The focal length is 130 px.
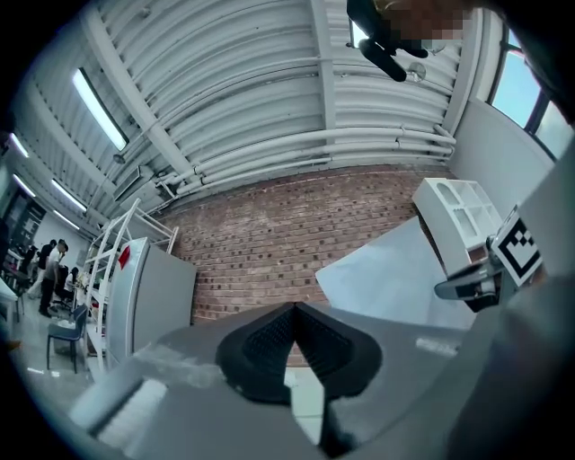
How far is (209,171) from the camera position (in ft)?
4.580

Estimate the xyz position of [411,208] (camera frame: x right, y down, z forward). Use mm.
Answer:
(1126, -221, 1010)

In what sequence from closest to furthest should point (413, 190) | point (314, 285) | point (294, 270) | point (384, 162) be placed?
point (314, 285) < point (294, 270) < point (413, 190) < point (384, 162)

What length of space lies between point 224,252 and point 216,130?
1.436m

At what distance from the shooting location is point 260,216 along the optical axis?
1293 millimetres

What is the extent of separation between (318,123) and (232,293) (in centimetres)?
192.5

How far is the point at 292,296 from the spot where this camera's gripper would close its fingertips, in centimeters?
87.3

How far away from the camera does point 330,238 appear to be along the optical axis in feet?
3.423

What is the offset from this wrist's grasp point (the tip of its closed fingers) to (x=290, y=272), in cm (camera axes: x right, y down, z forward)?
(-0.7, 24.5, 86.5)

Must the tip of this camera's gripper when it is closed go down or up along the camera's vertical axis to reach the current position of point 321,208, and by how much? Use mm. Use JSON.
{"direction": "up", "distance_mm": 266}

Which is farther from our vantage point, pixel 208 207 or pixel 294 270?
pixel 208 207

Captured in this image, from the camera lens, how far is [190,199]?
5.784ft

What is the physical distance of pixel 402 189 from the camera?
3.710 ft

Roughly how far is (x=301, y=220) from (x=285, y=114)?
120.0cm

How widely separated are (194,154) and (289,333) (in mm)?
2234

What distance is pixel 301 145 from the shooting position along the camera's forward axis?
1272 millimetres

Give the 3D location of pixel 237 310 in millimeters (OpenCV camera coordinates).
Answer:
(-399, 590, 901)

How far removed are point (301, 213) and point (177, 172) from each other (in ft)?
5.863

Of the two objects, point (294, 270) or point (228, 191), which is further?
point (228, 191)

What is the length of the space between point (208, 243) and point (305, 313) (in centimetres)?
145.2

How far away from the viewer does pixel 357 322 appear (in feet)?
0.222

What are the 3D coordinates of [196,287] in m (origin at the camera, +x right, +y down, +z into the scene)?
(-0.867, 0.513, 1.048)

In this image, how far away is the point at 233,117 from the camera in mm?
1185

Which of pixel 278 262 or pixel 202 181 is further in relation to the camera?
pixel 202 181

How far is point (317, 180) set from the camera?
4.560 ft

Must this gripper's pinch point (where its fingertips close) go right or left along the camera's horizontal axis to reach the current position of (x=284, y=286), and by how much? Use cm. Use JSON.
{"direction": "left", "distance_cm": 5.3}

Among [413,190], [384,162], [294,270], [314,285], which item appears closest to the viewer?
[314,285]
